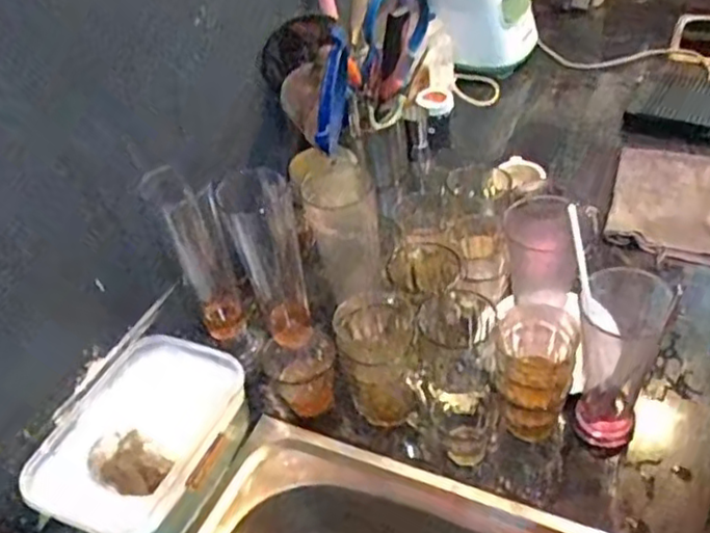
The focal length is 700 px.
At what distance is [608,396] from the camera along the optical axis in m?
0.674

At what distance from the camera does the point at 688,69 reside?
1.151 m

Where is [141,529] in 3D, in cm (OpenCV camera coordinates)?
(-18.5, 22.9, 61.4)

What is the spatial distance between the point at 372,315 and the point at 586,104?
75.9 cm

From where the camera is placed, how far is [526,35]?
3.862 ft

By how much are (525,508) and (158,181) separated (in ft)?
1.543

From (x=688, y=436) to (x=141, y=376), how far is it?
1.826ft

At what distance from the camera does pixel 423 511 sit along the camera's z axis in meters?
0.659

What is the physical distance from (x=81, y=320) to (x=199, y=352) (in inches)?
4.50

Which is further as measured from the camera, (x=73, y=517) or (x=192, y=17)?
(x=192, y=17)

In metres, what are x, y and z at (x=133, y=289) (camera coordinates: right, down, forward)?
(-0.226, 0.024, 0.736)

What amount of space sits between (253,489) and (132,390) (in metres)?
0.154

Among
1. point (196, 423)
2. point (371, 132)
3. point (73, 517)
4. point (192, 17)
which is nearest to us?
point (73, 517)

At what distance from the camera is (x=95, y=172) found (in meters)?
0.668

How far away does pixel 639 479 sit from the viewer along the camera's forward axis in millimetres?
642

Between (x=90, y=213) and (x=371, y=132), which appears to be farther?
(x=371, y=132)

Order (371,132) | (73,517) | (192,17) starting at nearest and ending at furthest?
(73,517), (192,17), (371,132)

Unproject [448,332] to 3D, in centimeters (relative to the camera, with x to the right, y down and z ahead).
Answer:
(10.5, 7.4, 77.1)

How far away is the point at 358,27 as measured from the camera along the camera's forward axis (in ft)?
3.266

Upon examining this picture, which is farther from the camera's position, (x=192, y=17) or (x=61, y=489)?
(x=192, y=17)

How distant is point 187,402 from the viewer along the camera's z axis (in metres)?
0.690

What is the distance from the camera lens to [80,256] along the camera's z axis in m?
0.674

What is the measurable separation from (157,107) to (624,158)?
64.0 cm
